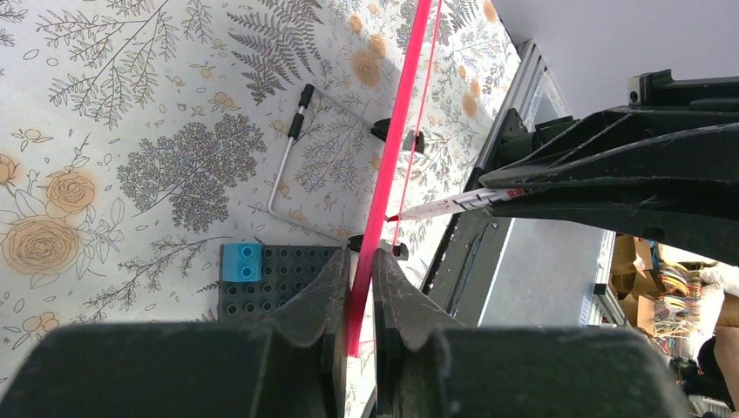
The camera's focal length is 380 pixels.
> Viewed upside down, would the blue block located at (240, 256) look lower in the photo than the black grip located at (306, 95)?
no
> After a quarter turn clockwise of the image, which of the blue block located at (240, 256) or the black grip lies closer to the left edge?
the blue block
